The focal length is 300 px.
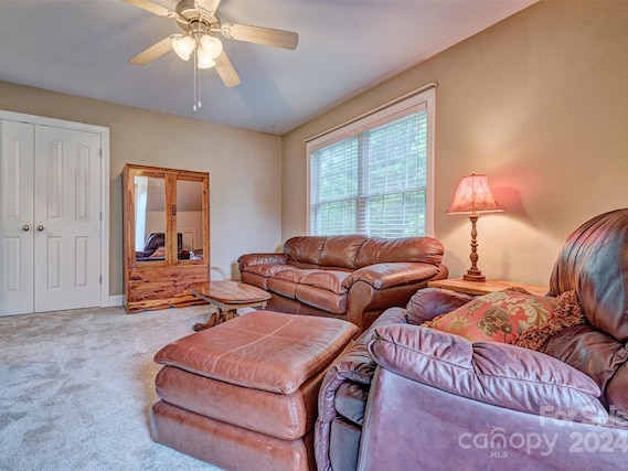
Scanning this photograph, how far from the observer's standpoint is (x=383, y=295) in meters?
2.27

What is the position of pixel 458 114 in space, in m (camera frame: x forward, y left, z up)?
(2.67, -1.23, 1.04)

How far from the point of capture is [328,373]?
1000 millimetres

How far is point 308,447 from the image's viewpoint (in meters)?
1.06

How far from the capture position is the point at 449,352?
0.79m

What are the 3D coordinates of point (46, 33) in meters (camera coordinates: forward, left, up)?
(2.39, 2.19, 1.65)

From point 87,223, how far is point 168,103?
5.83 ft

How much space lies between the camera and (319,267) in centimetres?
363

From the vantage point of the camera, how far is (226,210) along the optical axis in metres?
4.58

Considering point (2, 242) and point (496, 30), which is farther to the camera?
point (2, 242)

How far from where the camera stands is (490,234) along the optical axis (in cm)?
247

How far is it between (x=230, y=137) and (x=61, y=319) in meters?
3.15

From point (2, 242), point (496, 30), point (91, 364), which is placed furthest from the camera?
point (2, 242)

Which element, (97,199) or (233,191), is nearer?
(97,199)

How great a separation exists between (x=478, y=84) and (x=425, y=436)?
2676 mm

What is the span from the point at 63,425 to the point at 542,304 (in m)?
2.11

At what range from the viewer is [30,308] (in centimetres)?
323

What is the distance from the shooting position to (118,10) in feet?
7.01

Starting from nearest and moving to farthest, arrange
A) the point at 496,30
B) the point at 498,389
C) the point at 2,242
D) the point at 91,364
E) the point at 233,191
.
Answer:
the point at 498,389
the point at 91,364
the point at 496,30
the point at 2,242
the point at 233,191

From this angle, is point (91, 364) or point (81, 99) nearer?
point (91, 364)

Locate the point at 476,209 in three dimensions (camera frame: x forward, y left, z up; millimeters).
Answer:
(2193, -1134, 187)

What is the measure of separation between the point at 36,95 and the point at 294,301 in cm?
371

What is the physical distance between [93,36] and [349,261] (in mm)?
3042
